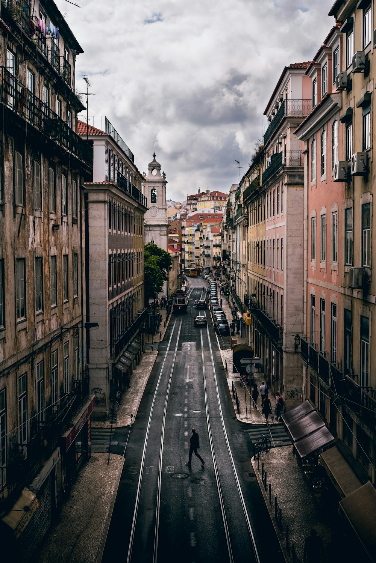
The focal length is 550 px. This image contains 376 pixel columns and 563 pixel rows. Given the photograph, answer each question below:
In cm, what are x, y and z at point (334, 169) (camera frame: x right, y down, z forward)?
(535, -410, 1997)

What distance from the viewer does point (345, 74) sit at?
19.1 metres

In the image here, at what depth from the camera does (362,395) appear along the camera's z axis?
16859mm

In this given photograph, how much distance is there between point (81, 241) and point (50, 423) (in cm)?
1043

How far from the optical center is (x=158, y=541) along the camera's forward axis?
17609 mm

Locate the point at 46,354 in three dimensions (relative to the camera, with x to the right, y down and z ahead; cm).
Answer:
(-519, 267, 2009)

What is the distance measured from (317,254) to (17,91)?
567 inches

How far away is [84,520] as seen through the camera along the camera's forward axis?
19188 mm

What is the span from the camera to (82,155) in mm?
26344

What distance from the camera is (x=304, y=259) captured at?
2723 cm

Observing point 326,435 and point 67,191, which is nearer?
point 326,435

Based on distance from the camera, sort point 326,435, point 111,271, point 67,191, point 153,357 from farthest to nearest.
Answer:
point 153,357 > point 111,271 > point 67,191 > point 326,435

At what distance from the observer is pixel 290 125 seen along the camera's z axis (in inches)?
1260

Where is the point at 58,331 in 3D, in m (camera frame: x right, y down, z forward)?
(-5.20, 2.00, 22.02)

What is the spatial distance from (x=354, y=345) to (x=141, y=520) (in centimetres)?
958

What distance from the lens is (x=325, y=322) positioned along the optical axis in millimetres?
22984

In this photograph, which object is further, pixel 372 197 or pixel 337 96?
pixel 337 96

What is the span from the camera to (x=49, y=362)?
67.2 ft

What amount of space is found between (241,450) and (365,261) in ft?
41.5

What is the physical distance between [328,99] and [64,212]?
11.8m

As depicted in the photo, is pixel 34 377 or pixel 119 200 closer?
pixel 34 377

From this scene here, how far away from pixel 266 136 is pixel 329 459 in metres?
28.7

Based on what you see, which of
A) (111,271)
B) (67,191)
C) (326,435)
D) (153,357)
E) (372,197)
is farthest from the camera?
(153,357)
